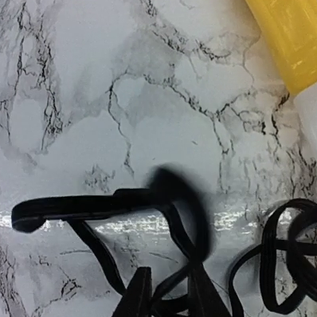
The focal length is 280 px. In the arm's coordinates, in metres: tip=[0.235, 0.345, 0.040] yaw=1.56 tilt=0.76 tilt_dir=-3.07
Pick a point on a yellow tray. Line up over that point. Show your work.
Yellow tray: at (294, 38)
Spot straight below the gripper: (175, 266)
Gap right in the image ≈ 0.059 m
Gap up in the image ≈ 0.097 m
Image right, in the arm's axes = (cos(yaw), sin(yaw)) = (cos(1.56), sin(1.56)) = (0.011, 1.000)
Image up, in the arm's axes = (-sin(yaw), cos(yaw)) = (-1.000, 0.011)
Move = gap right × image right + gap up × image up = 0.059 × (0.011, 1.000) + 0.097 × (-1.000, 0.011) = (-0.096, 0.060) m
New position = tip + move = (0.235, 0.345) + (-0.096, 0.060) = (0.139, 0.405) m
Length of the move = √((-0.096)² + 0.060²) = 0.113 m
Lined up already (within 0.02 m)? 0.113 ≥ 0.02, so no
